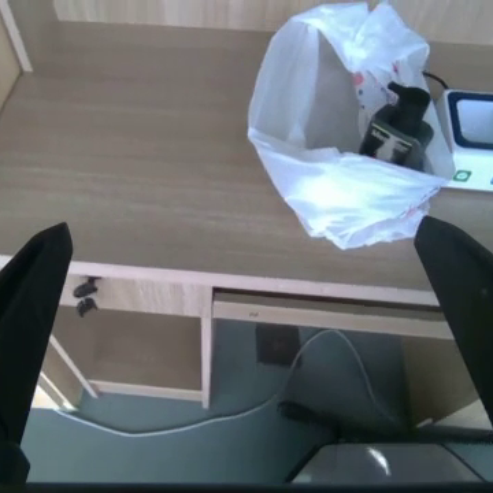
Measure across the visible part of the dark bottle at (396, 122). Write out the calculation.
True size ≈ 6.0 cm
Opposite edges: (374, 116), (431, 133)
Apparent size = sqrt((431 - 374)^2 + (133 - 116)^2) = 59 px
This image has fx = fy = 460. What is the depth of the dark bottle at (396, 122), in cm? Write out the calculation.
Distance from the camera = focal length * true size / apparent size = 460 * 6.0 / 59 = 46.8 cm
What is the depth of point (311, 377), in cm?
110.5
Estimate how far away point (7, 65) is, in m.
0.63
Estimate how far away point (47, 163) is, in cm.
56.7
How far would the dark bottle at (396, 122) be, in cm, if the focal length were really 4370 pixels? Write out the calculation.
Distance from the camera = focal length * true size / apparent size = 4370 * 6.0 / 59 = 444.4 cm
